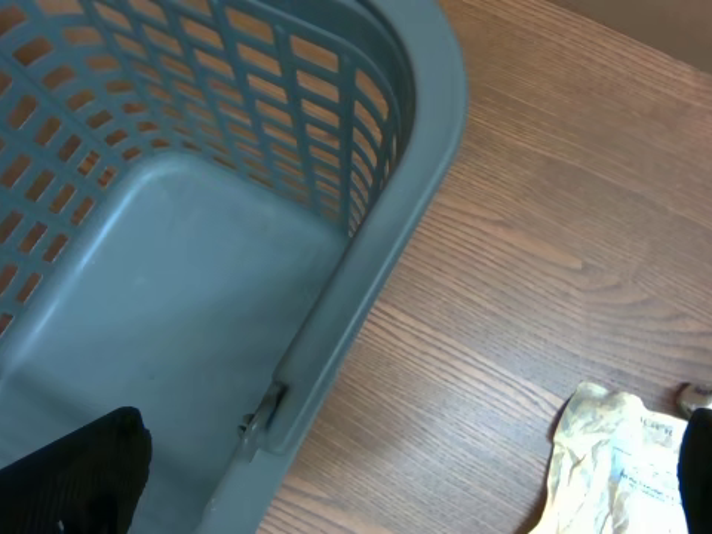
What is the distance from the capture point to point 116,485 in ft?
0.289

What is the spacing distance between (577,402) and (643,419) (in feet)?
0.164

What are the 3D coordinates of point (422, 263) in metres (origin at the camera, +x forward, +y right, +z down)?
(0.437, 0.061, -0.003)

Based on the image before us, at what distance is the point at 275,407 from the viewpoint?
0.140 metres

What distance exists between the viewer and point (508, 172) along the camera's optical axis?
455mm

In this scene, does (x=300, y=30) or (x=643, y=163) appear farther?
(x=643, y=163)

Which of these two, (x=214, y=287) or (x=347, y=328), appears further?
(x=214, y=287)

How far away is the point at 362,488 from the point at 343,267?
30.6cm

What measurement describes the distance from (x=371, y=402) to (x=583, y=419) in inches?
6.91

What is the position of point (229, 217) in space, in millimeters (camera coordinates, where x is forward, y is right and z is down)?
(446, -114, -45)

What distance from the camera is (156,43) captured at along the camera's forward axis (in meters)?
0.305

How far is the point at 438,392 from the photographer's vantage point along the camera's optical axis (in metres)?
0.408

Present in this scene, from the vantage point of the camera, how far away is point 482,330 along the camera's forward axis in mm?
419

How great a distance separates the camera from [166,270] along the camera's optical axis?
0.437 metres

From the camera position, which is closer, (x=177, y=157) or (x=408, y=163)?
(x=408, y=163)

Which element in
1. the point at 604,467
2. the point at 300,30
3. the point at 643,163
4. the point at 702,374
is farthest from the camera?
the point at 643,163

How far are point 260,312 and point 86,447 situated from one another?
1.138 ft

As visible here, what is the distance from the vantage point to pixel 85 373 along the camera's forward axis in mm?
419

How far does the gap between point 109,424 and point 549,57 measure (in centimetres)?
52.8

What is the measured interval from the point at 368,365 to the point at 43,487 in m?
0.356

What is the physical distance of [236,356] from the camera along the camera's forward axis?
415 mm

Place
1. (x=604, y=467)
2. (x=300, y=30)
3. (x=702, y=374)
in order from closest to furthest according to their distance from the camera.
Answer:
1. (x=300, y=30)
2. (x=604, y=467)
3. (x=702, y=374)

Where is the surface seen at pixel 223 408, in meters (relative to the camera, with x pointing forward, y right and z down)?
(0.405, -0.108, 0.117)
